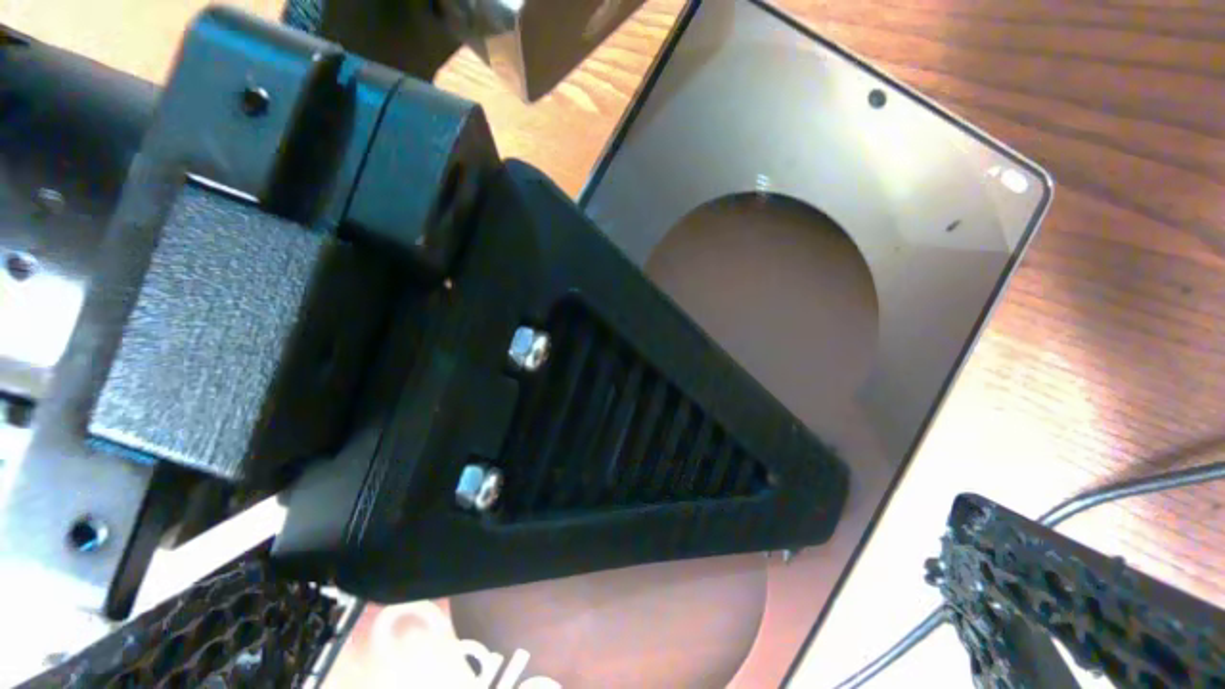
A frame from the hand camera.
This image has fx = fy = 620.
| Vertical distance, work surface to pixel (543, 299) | 21.4 centimeters |
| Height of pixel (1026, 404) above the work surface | 0.0 centimeters |
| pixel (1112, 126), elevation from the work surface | 0.0 centimeters |
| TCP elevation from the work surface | 19.7 centimeters |
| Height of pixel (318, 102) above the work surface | 24.9 centimeters |
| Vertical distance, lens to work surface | 27.0 centimeters |
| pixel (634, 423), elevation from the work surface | 19.4 centimeters |
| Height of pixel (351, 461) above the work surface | 23.1 centimeters |
